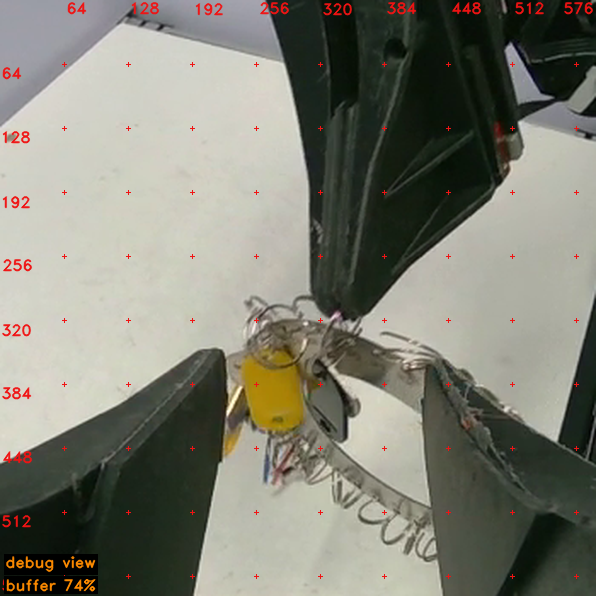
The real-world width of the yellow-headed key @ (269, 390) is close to 2 centimeters.
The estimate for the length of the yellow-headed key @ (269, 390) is 3 centimeters.
